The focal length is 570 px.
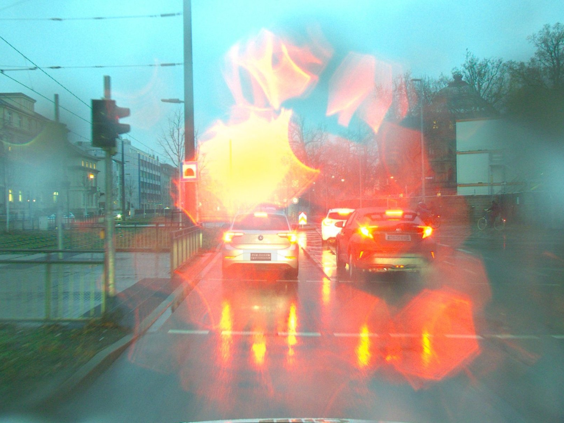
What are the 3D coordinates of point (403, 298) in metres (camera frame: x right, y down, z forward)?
(2.39, 1.63, 11.20)

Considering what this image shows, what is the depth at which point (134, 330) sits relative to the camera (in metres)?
6.86

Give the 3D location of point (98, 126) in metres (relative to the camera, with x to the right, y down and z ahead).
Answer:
(-2.95, -1.30, 9.09)

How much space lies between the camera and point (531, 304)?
937 centimetres

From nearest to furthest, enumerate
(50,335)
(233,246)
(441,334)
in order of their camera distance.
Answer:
1. (50,335)
2. (441,334)
3. (233,246)

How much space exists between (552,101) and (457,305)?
7067 centimetres

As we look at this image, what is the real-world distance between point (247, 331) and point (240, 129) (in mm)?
7830

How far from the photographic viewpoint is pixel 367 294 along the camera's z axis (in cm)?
1132

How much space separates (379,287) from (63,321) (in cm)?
635

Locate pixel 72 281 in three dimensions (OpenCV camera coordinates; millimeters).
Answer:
(-2562, 821, 6939)

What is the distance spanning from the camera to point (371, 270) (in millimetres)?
11413

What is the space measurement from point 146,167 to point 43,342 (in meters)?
11.8

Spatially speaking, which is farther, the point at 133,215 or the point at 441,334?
the point at 133,215

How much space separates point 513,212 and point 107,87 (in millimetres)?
34107

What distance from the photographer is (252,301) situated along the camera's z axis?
1185 centimetres

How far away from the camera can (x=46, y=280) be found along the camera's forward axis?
6998 millimetres

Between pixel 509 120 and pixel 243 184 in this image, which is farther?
pixel 509 120

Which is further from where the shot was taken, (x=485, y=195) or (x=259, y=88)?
(x=485, y=195)

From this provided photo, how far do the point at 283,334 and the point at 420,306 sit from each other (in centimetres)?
283

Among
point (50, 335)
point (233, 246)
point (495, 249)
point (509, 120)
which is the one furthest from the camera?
point (509, 120)

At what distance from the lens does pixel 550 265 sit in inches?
1300

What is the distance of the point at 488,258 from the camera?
51255mm

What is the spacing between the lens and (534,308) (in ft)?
29.4
